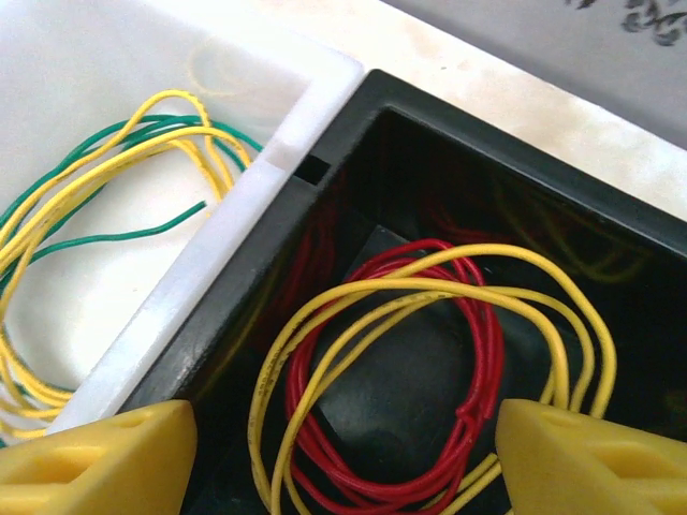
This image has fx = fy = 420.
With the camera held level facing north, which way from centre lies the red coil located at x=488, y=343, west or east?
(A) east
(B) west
(A)
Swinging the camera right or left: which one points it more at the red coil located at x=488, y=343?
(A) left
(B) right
(B)
